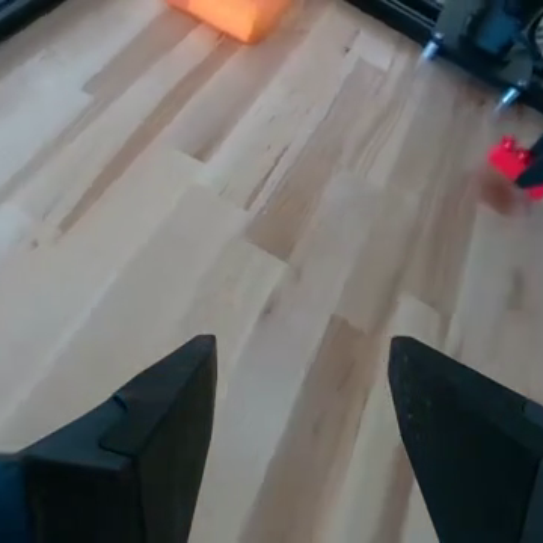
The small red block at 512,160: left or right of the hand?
right
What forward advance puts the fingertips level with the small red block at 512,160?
369 millimetres
